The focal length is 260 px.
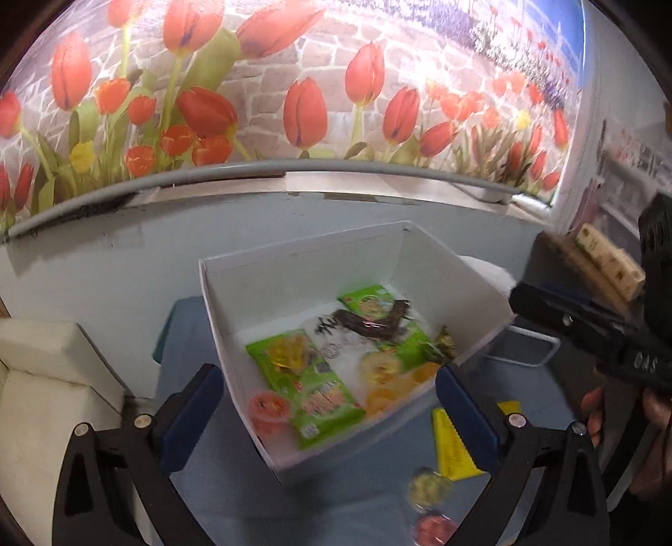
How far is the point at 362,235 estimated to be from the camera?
32.7 cm

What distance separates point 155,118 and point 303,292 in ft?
1.03

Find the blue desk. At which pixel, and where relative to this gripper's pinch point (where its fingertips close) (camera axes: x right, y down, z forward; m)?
(344, 503), offset (0.012, 0.163, 0.049)

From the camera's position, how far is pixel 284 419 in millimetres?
229

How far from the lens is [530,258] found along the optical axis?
595 millimetres

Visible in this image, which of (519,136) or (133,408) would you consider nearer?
(519,136)

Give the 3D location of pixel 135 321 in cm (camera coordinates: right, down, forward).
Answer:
(-43.7, 6.8, 45.0)

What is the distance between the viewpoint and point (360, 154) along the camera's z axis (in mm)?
344

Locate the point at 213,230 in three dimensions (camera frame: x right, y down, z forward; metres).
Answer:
(-0.191, -0.097, 0.377)

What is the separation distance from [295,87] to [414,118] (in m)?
0.18

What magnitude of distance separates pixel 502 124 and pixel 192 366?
664 mm

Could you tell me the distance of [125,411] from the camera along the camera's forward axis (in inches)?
25.58

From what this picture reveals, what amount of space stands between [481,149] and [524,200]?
344 millimetres

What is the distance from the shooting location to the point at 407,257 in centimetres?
37.7

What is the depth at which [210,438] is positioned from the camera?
0.690ft

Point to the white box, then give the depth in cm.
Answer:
(302,268), 30.8 cm

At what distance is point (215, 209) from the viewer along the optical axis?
358 mm

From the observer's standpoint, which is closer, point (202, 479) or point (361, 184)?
point (202, 479)

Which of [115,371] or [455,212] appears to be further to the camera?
[115,371]
